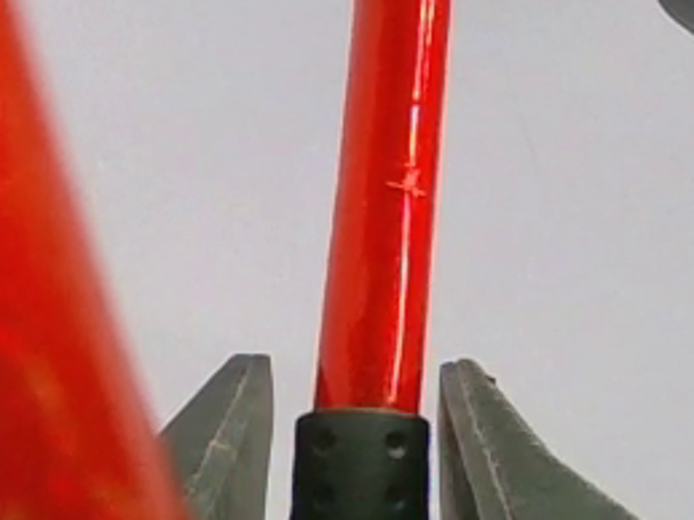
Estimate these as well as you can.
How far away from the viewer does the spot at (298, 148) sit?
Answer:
0.771 meters.
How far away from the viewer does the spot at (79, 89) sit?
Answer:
0.796 meters.
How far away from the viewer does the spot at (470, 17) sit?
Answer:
0.725 meters.
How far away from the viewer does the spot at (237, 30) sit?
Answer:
0.763 meters.
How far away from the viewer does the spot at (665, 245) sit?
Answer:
0.731 meters.
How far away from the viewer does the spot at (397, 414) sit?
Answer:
0.124 meters.
